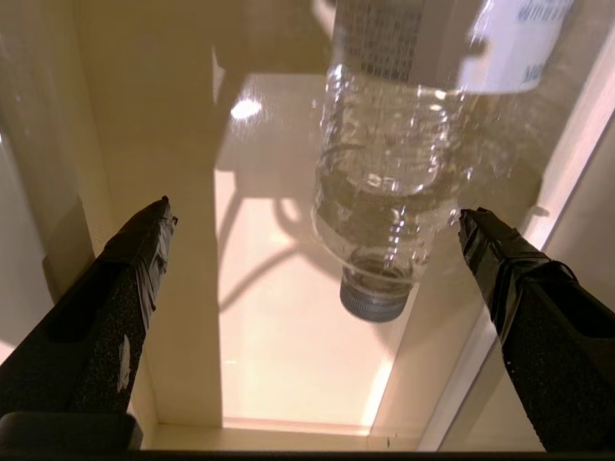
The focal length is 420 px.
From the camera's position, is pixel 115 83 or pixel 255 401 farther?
pixel 255 401

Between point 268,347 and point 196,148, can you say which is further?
point 268,347

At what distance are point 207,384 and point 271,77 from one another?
202 millimetres

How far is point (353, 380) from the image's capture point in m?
0.281

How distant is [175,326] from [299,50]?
16.8 centimetres

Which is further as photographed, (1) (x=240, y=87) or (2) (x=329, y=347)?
(2) (x=329, y=347)

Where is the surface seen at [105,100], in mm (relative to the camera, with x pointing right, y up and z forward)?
(-86, 55, 172)

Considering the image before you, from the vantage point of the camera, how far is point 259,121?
0.588 ft

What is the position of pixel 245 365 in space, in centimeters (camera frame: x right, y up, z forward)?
(-4.1, -8.8, 26.6)

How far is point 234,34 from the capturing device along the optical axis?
16.2 centimetres

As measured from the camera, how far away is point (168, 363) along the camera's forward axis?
0.262 meters

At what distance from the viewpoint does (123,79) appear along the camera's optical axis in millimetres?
168

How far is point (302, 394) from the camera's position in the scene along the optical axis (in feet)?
0.938

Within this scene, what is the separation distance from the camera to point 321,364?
0.271 metres

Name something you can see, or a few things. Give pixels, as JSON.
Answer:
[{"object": "bottle", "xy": [388, 154]}]

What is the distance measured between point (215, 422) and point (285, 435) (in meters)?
0.052

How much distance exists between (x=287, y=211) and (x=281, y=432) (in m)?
0.188

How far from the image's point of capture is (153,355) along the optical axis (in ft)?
0.847
